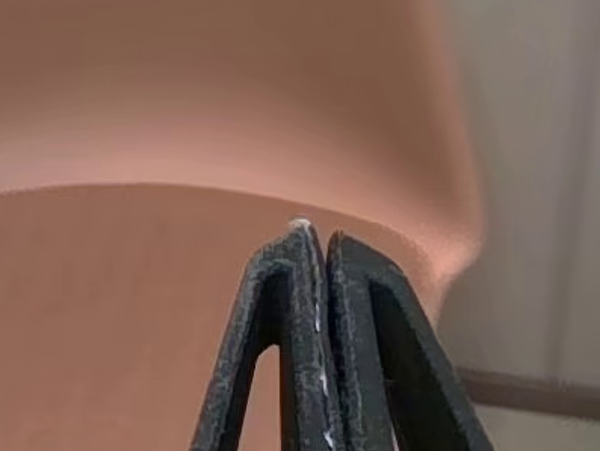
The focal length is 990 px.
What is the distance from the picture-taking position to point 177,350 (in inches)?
21.18

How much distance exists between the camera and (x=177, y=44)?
604mm

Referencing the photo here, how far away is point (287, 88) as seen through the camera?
608 mm

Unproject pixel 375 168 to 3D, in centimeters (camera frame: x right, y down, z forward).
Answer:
(4.5, -3.4, 61.5)

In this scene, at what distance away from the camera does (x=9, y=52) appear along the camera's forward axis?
61.5 cm

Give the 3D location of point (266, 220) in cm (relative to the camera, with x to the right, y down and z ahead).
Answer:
(-2.2, -0.2, 60.6)

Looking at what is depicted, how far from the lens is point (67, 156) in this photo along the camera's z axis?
0.659 m

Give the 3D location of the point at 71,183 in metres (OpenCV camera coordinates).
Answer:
(-0.157, -0.027, 0.666)

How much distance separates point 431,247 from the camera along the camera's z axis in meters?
0.620

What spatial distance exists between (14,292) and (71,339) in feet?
0.184

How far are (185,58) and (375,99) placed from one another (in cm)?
11.9

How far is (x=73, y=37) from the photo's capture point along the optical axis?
1.991ft

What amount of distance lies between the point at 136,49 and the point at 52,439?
0.804 ft

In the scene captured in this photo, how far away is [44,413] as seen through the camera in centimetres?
51.7

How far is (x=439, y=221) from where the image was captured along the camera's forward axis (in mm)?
614
